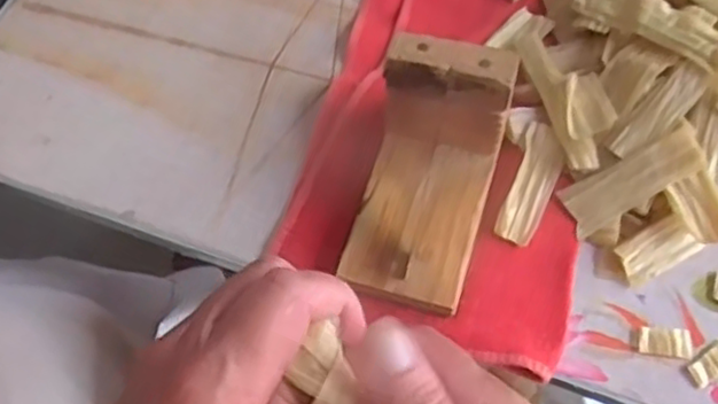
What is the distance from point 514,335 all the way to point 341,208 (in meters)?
0.109

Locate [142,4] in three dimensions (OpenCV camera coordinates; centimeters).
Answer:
(-14.1, -12.9, 49.1)

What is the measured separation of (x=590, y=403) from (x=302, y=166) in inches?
9.93

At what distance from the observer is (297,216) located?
0.402m

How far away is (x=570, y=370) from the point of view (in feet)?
1.180

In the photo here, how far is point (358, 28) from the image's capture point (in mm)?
460

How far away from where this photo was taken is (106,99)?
456 mm

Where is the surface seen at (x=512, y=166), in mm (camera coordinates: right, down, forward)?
(81, -19, 399)

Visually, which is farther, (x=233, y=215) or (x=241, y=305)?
(x=233, y=215)

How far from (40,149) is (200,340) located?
255mm

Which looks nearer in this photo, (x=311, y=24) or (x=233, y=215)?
(x=233, y=215)

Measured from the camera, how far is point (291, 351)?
23.6 cm

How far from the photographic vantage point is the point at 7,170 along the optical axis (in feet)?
1.405

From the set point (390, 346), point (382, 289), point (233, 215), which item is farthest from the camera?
point (233, 215)

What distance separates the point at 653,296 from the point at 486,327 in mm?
85

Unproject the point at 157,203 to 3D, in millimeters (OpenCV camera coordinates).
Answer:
(-111, 1, 415)

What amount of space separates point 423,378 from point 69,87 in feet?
1.083

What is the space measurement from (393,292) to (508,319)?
0.058 meters

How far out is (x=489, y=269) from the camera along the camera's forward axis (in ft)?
1.252

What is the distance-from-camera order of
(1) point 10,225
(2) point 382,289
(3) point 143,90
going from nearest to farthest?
(2) point 382,289 → (3) point 143,90 → (1) point 10,225

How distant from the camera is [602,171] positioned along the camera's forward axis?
1.275 ft

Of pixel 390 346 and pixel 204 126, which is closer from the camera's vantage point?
pixel 390 346

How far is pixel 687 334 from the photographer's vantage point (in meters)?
0.363
